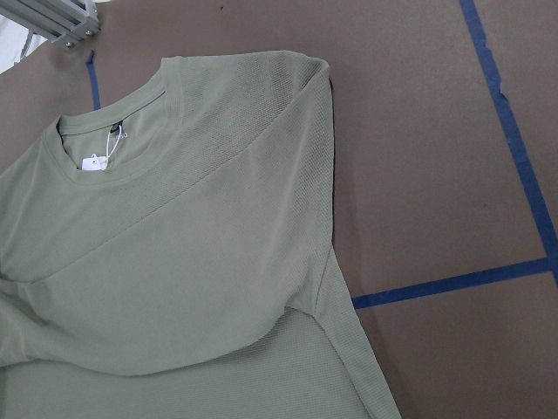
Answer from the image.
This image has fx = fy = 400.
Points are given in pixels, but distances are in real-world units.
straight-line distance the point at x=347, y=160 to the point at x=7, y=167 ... 46.1 centimeters.
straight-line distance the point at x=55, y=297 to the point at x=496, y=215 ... 47.1 centimeters.
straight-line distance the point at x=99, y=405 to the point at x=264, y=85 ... 38.0 centimeters.
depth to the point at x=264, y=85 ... 39.3 centimeters.
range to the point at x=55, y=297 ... 47.4 centimeters.
